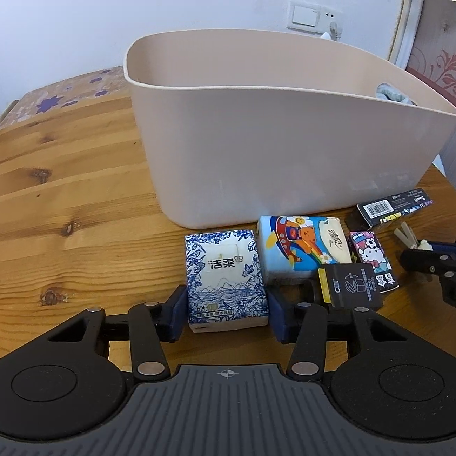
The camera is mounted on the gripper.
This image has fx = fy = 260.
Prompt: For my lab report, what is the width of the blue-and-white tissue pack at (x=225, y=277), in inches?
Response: 1.7 inches

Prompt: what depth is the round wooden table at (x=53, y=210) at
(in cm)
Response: 21.1 centimeters

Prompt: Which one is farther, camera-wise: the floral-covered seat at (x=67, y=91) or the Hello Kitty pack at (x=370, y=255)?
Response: the floral-covered seat

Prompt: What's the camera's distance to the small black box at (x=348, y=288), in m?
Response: 0.144 meters

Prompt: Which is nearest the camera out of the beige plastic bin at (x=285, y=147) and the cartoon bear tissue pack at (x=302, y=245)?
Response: the beige plastic bin

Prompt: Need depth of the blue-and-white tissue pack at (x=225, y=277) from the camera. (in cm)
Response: 14.7 centimeters

